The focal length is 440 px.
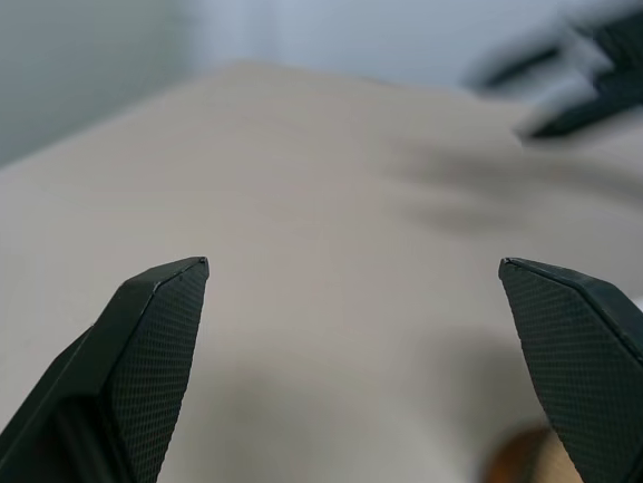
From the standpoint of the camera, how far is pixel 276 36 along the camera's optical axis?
917 mm

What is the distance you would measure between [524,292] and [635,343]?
0.031 meters

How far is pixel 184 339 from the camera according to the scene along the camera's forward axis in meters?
0.086

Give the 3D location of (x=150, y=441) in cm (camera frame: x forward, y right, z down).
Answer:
(6.9, -2.7, 3.2)

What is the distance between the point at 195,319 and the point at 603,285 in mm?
79

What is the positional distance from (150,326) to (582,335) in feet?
0.233

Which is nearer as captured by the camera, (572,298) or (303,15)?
(572,298)

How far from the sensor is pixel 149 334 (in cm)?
6.9

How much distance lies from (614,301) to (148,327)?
76 mm

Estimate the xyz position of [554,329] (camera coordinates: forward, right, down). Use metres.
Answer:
(0.082, 0.043, 0.016)

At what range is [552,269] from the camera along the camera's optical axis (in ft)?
0.291

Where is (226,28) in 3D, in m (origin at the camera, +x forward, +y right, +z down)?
(0.934, -0.204, -0.461)

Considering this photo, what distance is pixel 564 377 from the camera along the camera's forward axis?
0.079 meters

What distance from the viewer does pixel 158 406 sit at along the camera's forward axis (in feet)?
0.236

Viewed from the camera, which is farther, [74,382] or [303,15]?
[303,15]

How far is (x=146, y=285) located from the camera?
0.075 metres

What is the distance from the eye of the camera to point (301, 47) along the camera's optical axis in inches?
36.00

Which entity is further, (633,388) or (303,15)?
(303,15)

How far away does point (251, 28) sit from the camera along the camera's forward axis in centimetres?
92.2
